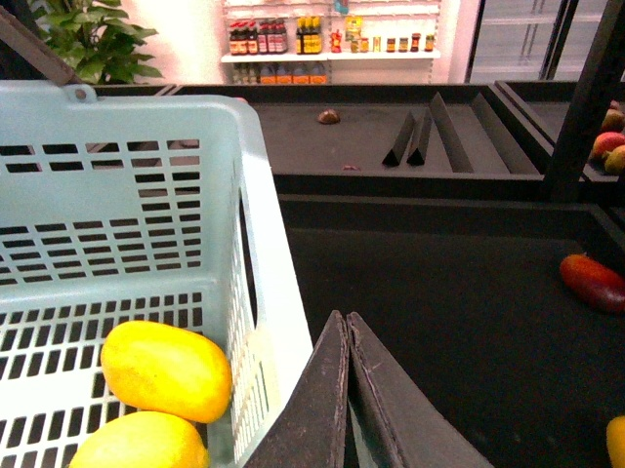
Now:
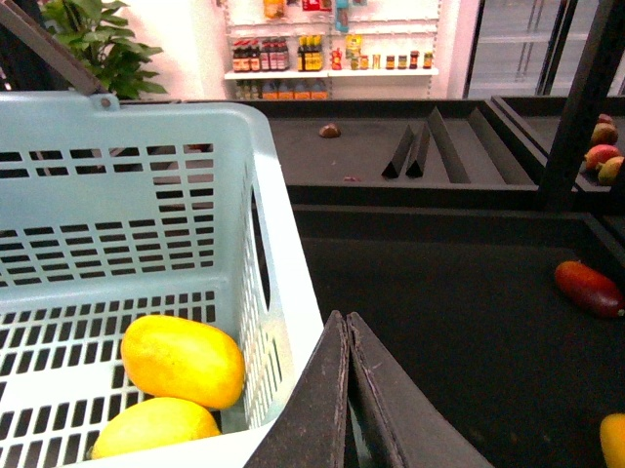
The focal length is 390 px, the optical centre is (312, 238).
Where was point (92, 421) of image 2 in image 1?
[70, 434]
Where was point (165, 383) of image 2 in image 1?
[147, 396]
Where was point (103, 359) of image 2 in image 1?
[82, 366]
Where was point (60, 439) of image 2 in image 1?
[35, 453]
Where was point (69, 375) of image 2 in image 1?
[46, 384]
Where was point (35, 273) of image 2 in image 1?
[10, 274]
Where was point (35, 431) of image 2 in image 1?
[9, 445]
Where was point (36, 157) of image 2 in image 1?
[6, 152]
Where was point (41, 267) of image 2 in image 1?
[16, 268]
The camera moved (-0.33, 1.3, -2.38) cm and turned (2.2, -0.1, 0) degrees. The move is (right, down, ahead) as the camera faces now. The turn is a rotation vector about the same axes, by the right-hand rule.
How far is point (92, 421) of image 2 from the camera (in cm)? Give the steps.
Same point in image 1: (70, 434)
Lens distortion: small
With the camera's turn undone = (70, 434) rotated by (-2.2, 0.1, 0) degrees = (66, 453)
Disparity in y = 453 - 421 = 32 px
Pixels from centre = 453 - 238 = 215 px
Depth = (focal length × move down - pixels from centre × move ahead) / disparity = (390 × 1.3 - 215 × (-2.38)) / 32 = (507 - (-511.7)) / 32 = 1018.7 / 32 = 31.8 cm
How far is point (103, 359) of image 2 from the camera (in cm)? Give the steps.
Same point in image 1: (82, 366)
Lens distortion: small
With the camera's turn undone = (82, 366) rotated by (-2.2, 0.1, 0) degrees = (80, 383)
Disparity in y = 383 - 359 = 24 px
Pixels from centre = 383 - 238 = 145 px
Depth = (focal length × move down - pixels from centre × move ahead) / disparity = (390 × 1.3 - 145 × (-2.38)) / 24 = (507 - (-345.1)) / 24 = 852.1 / 24 = 35.5 cm
